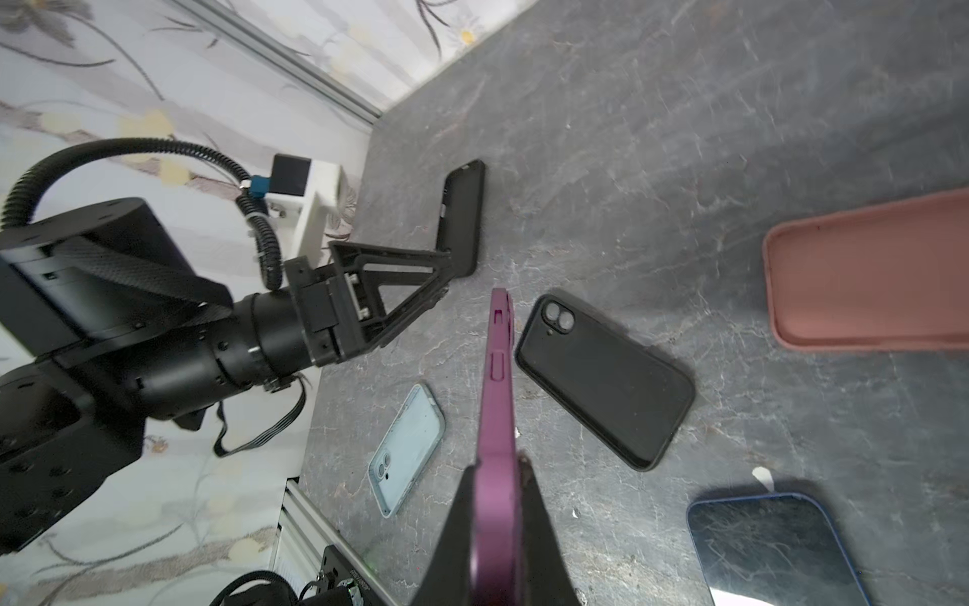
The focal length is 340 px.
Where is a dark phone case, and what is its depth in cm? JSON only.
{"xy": [621, 390], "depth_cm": 27.1}
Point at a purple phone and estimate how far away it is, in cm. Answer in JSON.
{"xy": [496, 506], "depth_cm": 7.1}
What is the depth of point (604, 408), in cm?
27.7
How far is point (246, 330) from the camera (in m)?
0.219
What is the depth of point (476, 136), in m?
0.478
